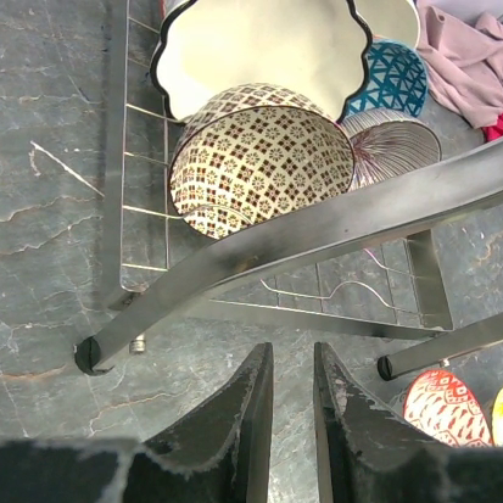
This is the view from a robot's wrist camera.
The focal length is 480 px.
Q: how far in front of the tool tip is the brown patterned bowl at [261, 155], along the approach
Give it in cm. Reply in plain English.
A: Along where the gripper points, the separation between its tips and the brown patterned bowl at [261, 155] is 17.0 cm.
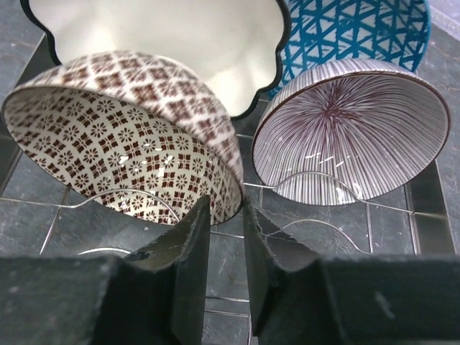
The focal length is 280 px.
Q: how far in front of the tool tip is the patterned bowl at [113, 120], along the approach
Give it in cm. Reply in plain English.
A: Along where the gripper points, the separation between its tips and the patterned bowl at [113, 120] is 5.1 cm.
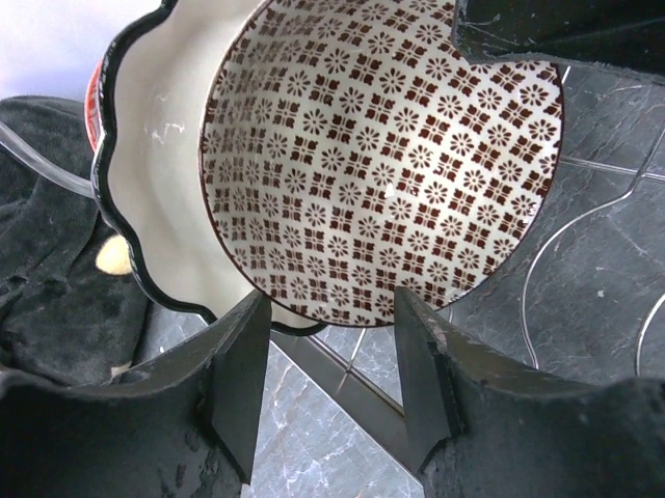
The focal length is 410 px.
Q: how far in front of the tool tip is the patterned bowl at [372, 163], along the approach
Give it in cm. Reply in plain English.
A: Along where the gripper points, the separation between its tips and the patterned bowl at [372, 163] is 5.7 cm.
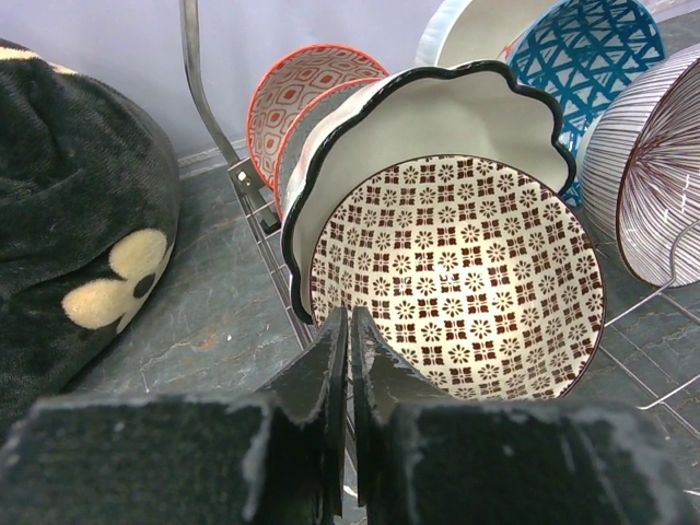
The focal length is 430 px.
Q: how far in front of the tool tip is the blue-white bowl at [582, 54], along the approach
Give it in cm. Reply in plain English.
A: Along where the gripper points, the separation between its tips and the blue-white bowl at [582, 54] is 15.2 cm.
